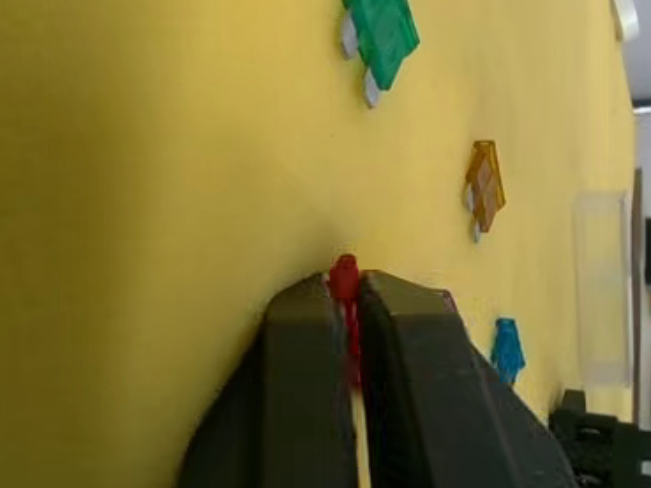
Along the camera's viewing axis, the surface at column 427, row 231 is six inches out.
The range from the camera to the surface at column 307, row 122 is four inches.
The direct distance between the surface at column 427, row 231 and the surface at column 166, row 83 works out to three inches.
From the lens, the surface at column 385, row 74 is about four inches away.
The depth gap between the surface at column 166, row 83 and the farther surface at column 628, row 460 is seven inches.
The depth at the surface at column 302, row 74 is four inches.
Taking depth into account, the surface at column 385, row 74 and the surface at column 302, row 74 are one inch apart.
